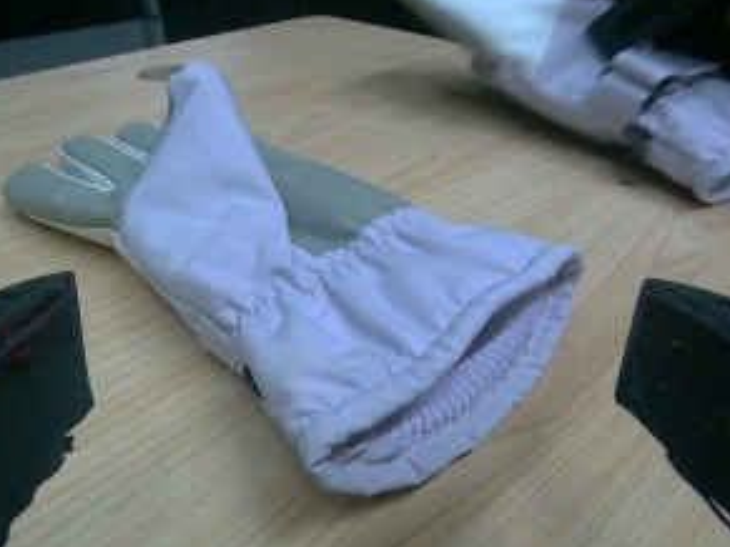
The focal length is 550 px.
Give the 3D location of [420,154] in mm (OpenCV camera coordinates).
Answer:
(31, -68, 319)

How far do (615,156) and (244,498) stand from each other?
11.00 inches

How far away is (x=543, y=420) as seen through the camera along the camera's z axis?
16.8 centimetres

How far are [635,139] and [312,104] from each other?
20.3cm

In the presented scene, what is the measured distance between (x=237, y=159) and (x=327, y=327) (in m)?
0.08

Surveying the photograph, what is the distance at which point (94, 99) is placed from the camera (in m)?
0.39

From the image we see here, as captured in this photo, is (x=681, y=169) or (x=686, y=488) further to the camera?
(x=681, y=169)

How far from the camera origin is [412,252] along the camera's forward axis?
0.18m

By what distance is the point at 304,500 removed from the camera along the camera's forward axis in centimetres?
14.0

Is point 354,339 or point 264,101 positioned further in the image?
point 264,101

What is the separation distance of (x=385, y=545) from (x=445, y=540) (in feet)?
0.05

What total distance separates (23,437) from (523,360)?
0.471 feet

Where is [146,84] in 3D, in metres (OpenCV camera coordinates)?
(-0.175, -0.152, 0.419)

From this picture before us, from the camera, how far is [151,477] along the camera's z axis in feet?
0.46

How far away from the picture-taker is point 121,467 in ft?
0.47

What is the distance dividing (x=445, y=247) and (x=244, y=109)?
0.807 feet

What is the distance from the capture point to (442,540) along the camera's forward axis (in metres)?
0.14

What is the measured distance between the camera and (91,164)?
0.804 ft

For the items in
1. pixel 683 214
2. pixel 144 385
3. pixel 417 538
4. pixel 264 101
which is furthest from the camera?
pixel 264 101

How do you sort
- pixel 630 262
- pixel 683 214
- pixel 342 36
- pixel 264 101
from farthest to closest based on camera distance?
pixel 342 36 > pixel 264 101 > pixel 683 214 > pixel 630 262

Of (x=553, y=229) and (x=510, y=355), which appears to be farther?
(x=553, y=229)

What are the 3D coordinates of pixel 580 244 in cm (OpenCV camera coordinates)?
(9.2, -1.2, 24.6)

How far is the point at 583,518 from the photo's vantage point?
143 mm
